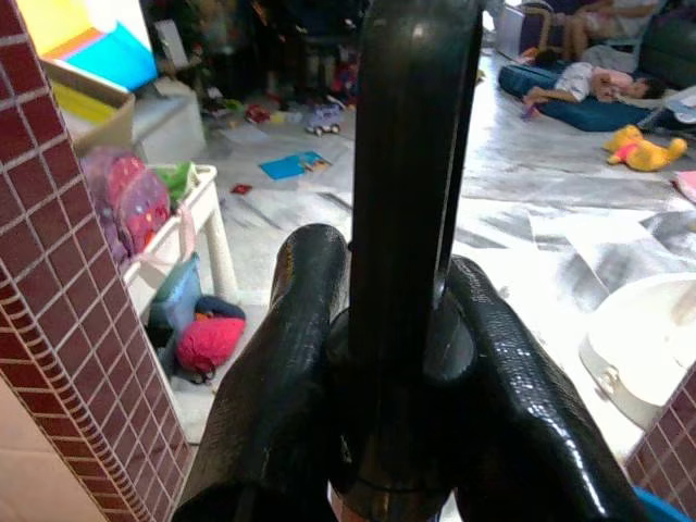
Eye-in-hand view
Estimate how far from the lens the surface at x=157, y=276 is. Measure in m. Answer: Around 0.802 metres.
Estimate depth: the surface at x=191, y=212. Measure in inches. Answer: About 36.4 inches from the camera.
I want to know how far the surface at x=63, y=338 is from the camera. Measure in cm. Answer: It's about 48.6 centimetres away.
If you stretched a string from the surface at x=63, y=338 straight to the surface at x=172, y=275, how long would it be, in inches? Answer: The distance is about 21.7 inches.
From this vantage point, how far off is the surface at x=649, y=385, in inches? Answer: 34.9 inches or so.
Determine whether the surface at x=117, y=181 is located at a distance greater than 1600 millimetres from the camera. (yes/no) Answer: No.
